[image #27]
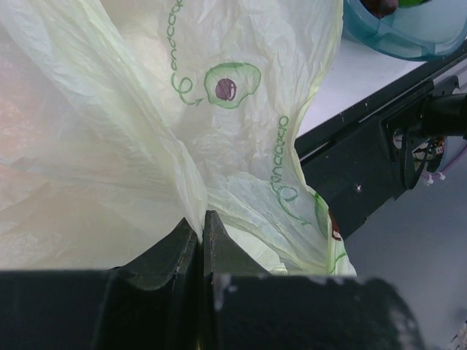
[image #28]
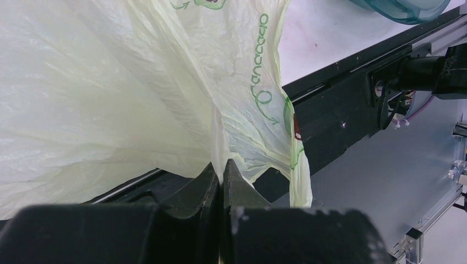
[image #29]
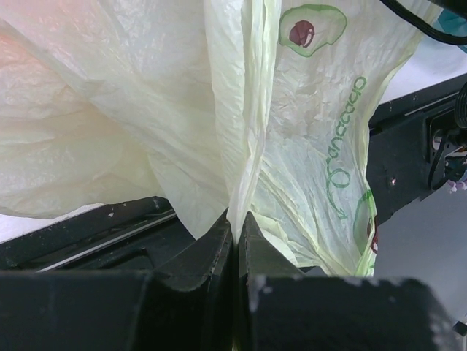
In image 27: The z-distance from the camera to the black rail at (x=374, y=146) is 47 centimeters.
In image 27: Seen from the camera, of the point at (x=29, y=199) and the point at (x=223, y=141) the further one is the point at (x=223, y=141).
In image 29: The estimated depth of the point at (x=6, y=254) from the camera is 23 centimeters.
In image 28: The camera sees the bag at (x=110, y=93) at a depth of 23 centimeters.
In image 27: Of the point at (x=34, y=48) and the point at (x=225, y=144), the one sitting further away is the point at (x=225, y=144).
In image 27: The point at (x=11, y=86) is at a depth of 23 centimeters.
